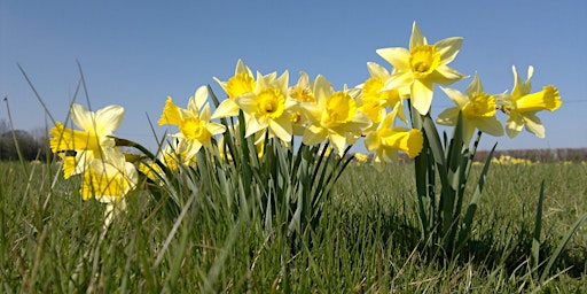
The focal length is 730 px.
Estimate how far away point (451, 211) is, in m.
0.730
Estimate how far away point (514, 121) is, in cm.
74.3
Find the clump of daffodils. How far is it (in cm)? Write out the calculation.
Position in the image: (302, 120)
Edge pixels: (54, 151), (556, 89)
Apparent span = sqrt((556 - 54)^2 + (151 - 89)^2) = 506 px
Physical span ≈ 49.6 cm
Distance = focal length * physical span / apparent span = 730 * 49.6 / 506 = 71.6 cm
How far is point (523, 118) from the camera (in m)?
0.747
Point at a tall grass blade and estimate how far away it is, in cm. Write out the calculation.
Position in the image: (538, 229)
Edge pixels: (533, 268), (542, 180)
Apparent span = sqrt((542 - 533)^2 + (268 - 180)^2) = 88 px
Physical span ≈ 9.1 cm
Distance = focal length * physical span / apparent span = 730 * 9.1 / 88 = 75.5 cm
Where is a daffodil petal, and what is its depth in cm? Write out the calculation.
Position in the image: (396, 57)
Edge pixels: (377, 49), (411, 68)
Apparent span = sqrt((411 - 377)^2 + (68 - 49)^2) = 39 px
Physical span ≈ 3.8 cm
Distance = focal length * physical span / apparent span = 730 * 3.8 / 39 = 71.1 cm
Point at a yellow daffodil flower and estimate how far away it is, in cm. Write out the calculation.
Position in the image: (422, 67)
Edge pixels: (384, 90), (461, 38)
Apparent span = sqrt((461 - 384)^2 + (90 - 38)^2) = 93 px
Physical span ≈ 9.1 cm
Distance = focal length * physical span / apparent span = 730 * 9.1 / 93 = 71.4 cm
